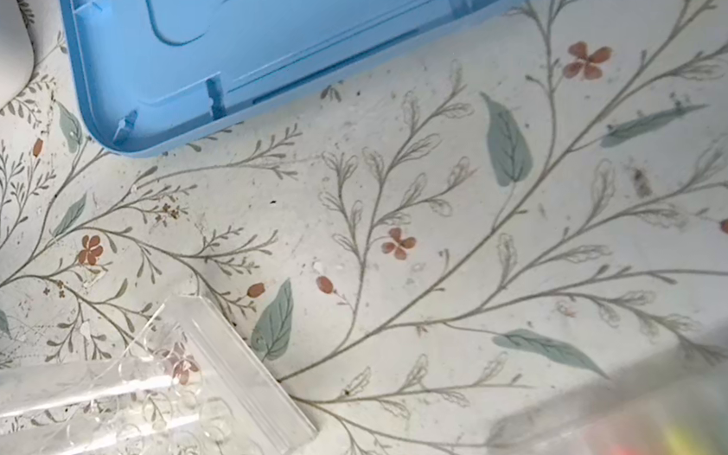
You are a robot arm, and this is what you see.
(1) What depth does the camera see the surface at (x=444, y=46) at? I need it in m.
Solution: About 0.257 m.
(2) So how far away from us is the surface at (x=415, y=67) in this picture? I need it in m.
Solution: 0.258 m.
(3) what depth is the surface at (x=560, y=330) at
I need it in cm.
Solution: Approximately 23.5 cm.
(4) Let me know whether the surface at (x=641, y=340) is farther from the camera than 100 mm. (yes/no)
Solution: yes
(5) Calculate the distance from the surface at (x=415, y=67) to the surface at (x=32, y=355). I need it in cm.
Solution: That's roughly 23.0 cm.
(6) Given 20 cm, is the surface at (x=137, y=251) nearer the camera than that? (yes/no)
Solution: no
